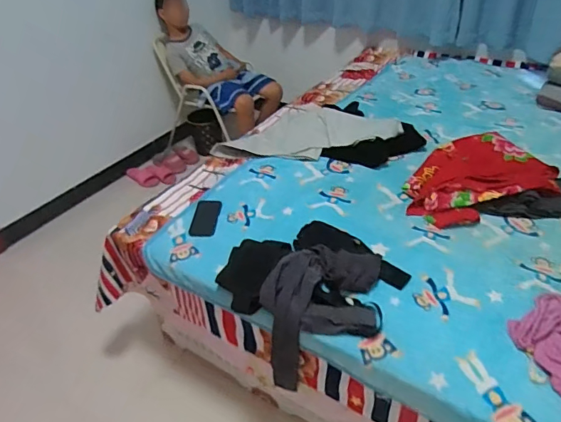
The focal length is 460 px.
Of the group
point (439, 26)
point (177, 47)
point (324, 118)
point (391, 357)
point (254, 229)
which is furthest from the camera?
point (177, 47)

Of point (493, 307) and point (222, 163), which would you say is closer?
point (493, 307)

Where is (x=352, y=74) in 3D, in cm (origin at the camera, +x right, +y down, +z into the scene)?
(37.6, -71.7, 240.9)

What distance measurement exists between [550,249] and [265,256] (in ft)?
2.59

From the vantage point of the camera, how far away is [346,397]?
1176mm

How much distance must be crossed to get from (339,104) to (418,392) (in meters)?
1.44

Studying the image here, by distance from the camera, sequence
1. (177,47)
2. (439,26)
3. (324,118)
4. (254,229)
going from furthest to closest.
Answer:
(177,47) > (439,26) > (324,118) > (254,229)

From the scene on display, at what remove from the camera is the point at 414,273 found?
1221mm

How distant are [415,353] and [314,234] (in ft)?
1.45

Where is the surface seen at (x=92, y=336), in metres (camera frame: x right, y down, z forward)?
(-0.824, 0.547, 2.006)

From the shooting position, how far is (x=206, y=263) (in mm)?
1346

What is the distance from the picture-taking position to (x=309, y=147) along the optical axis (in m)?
1.74

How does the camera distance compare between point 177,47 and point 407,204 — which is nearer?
point 407,204

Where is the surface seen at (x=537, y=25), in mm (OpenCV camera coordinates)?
(1177, -851, 2102)

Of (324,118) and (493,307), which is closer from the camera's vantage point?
(493,307)

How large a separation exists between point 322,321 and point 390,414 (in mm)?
283

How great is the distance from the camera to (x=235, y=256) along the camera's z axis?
1.28m

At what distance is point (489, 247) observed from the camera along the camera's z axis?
1.28 m

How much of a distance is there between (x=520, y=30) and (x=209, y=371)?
6.806 ft

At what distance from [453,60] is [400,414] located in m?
1.99

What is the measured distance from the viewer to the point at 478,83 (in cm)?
218.5

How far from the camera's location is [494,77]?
7.349 ft

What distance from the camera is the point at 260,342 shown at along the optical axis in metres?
1.30
